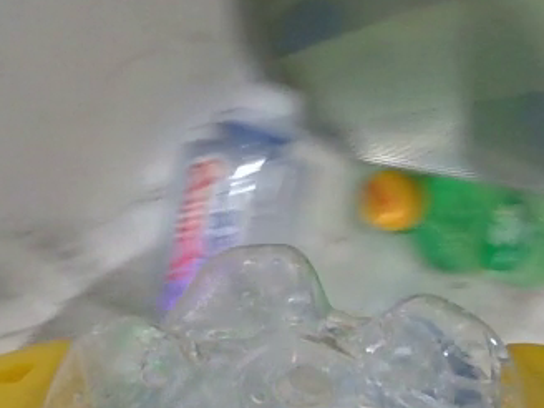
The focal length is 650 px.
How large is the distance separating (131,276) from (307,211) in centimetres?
9.9

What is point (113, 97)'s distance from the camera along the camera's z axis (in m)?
0.267

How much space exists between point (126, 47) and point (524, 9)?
0.535 ft

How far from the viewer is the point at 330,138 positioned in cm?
31.8

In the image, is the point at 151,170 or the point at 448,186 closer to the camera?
the point at 151,170

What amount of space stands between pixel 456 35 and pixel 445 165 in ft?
0.282

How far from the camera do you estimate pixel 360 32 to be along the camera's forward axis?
232 millimetres

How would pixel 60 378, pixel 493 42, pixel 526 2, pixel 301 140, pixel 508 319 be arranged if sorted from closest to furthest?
pixel 60 378 < pixel 526 2 < pixel 493 42 < pixel 301 140 < pixel 508 319

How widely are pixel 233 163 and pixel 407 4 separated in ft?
0.383

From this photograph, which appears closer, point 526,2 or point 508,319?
point 526,2

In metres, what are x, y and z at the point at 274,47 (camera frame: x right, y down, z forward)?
(0.001, -0.068, 0.281)

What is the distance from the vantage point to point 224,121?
0.273 meters

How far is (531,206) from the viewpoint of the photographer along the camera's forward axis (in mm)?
353

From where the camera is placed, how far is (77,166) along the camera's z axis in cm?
26.2

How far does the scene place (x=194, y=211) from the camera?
0.972 feet

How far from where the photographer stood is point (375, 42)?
0.749ft

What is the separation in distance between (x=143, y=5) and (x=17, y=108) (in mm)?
68

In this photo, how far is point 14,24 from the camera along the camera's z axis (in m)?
0.241

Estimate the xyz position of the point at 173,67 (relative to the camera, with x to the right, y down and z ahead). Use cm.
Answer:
(-4.3, -6.0, 28.1)

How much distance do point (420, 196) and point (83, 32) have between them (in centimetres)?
17.3

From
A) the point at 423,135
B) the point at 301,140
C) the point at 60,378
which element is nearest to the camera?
the point at 60,378

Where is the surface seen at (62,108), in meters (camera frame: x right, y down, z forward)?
(-0.082, -0.038, 0.256)

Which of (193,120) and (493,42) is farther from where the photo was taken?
(193,120)
